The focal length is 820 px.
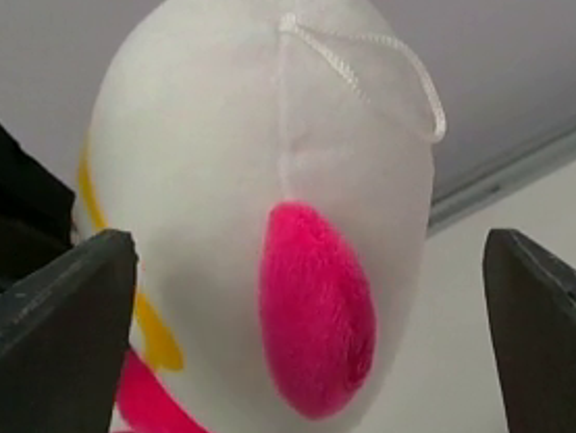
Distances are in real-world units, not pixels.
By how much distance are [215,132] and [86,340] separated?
5.4 cm

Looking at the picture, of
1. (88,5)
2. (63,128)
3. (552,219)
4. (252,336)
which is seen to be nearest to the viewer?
(252,336)

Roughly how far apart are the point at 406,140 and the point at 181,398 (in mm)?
72

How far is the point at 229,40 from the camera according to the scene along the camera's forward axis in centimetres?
16.6

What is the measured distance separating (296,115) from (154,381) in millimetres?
95

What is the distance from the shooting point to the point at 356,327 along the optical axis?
0.480 ft

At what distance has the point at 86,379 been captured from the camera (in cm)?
12.0

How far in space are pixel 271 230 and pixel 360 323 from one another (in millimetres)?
23

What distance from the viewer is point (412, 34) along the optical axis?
62.0 centimetres

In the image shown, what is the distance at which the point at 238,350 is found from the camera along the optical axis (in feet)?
0.52

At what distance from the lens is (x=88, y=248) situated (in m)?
0.13

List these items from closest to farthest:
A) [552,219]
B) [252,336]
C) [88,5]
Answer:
[252,336]
[88,5]
[552,219]

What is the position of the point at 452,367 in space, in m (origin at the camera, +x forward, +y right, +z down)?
(0.587, 0.117, 0.106)

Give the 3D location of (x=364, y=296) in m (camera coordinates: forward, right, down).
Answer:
(0.149, 0.014, 0.014)

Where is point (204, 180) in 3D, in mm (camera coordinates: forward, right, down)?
(157, -16, -7)

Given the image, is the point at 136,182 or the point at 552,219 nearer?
the point at 136,182

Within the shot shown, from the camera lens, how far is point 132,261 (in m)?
0.15

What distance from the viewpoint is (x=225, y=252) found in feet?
0.51

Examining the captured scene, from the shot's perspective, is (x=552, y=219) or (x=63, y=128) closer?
(x=63, y=128)

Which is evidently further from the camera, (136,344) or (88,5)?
(88,5)

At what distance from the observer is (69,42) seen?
1.760 feet

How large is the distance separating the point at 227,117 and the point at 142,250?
31mm

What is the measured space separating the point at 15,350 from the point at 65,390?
20 millimetres
